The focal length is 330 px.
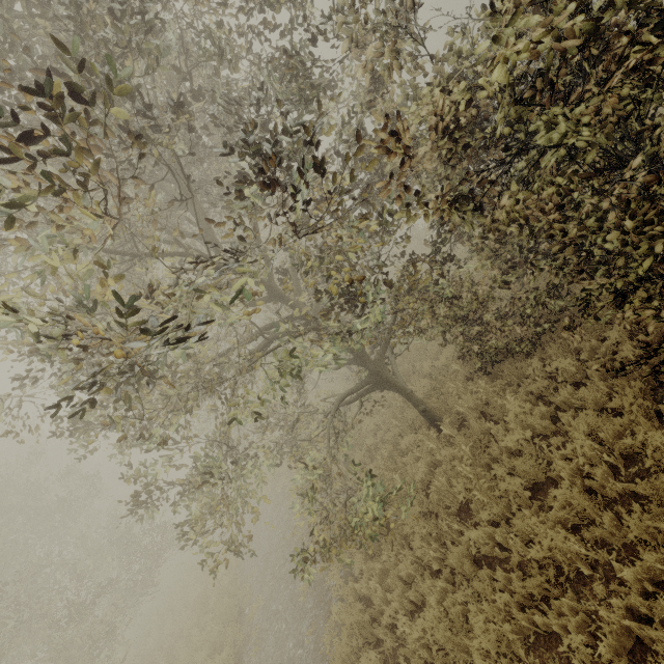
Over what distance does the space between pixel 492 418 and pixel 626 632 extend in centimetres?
389

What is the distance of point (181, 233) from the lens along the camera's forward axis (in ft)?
15.1

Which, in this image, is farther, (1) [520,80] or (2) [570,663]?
(2) [570,663]

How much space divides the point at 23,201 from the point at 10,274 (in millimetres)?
627

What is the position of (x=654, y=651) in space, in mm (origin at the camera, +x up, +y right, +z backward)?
(-3253, 3284, -3385)

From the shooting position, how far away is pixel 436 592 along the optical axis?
547 cm

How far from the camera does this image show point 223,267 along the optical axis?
107 inches

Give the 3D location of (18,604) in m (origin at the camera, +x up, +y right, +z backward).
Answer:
(-8.31, -9.58, -10.13)

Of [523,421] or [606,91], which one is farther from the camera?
[523,421]

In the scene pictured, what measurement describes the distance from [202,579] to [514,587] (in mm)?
15084

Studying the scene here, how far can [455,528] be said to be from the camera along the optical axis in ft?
19.0

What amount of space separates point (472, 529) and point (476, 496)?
0.80m

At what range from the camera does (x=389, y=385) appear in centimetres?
791

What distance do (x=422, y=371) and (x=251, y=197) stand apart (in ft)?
29.5

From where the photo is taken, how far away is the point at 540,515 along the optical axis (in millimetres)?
5133

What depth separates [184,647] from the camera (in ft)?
38.4

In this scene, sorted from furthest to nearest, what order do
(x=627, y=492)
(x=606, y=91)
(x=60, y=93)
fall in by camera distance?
(x=627, y=492), (x=606, y=91), (x=60, y=93)

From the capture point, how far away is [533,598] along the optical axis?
452 cm

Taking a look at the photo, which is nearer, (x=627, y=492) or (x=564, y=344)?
(x=627, y=492)

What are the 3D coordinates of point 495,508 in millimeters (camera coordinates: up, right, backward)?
(-2922, 2699, -5484)

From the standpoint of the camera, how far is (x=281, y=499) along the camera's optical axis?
47.0 ft

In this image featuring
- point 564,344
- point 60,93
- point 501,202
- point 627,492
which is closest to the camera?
point 60,93

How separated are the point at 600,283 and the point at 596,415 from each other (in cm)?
223
